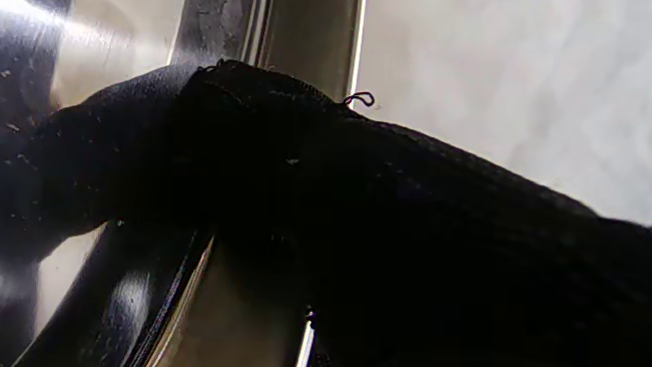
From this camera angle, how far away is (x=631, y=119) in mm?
586

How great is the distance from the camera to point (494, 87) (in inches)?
22.23

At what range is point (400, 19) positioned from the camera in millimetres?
561

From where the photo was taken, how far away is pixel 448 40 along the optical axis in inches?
22.28

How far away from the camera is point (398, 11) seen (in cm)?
56.3

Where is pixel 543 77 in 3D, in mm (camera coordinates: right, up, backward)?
(197, 101, -578)

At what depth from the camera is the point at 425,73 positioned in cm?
55.3

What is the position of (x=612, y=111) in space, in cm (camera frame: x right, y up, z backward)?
(25.6, 6.8, -58.4)

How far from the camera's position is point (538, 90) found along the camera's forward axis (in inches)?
22.59

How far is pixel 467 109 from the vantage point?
0.554 metres

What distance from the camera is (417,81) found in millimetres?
549
